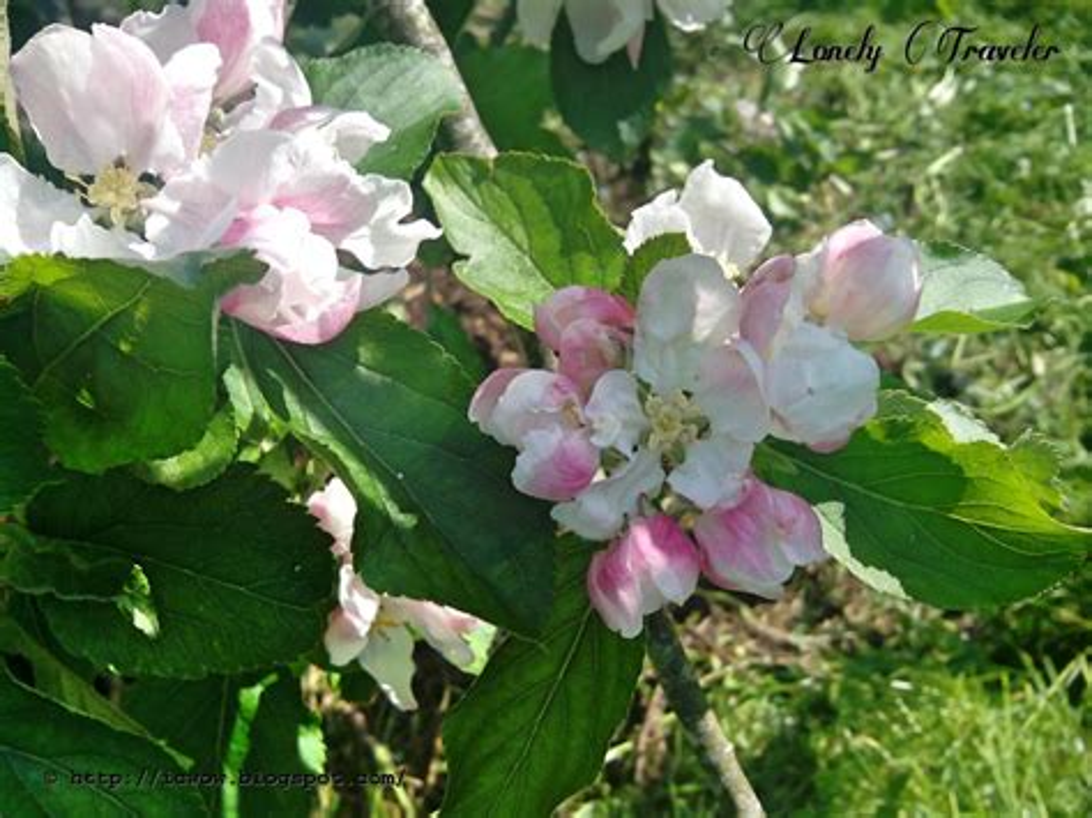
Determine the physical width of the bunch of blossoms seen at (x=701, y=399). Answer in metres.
0.076
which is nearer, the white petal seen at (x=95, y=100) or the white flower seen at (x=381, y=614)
white petal
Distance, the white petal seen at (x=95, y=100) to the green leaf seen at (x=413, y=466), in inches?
3.1
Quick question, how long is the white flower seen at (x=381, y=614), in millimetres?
49
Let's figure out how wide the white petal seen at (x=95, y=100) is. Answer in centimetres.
2.4
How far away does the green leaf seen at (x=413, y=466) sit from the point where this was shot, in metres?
0.408
